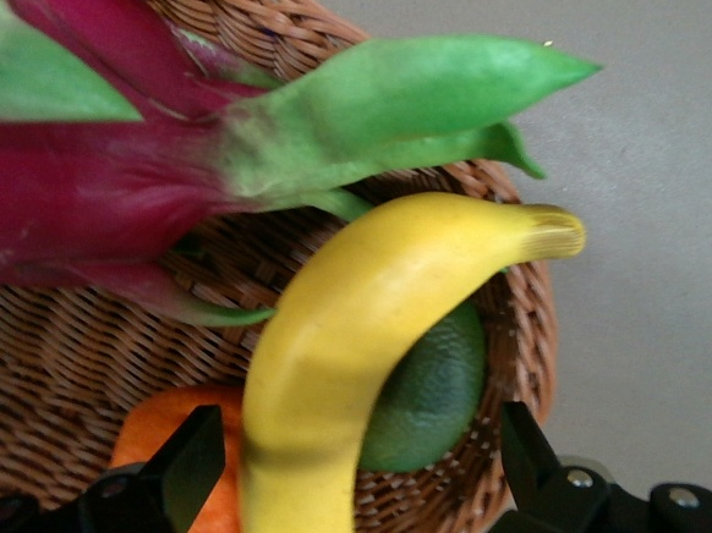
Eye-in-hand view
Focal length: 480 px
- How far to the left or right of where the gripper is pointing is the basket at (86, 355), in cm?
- 13.2 cm left
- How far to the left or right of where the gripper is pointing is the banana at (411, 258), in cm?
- 1.5 cm right
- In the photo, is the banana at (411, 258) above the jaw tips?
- yes
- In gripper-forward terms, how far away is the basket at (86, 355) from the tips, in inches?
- 2.2 in
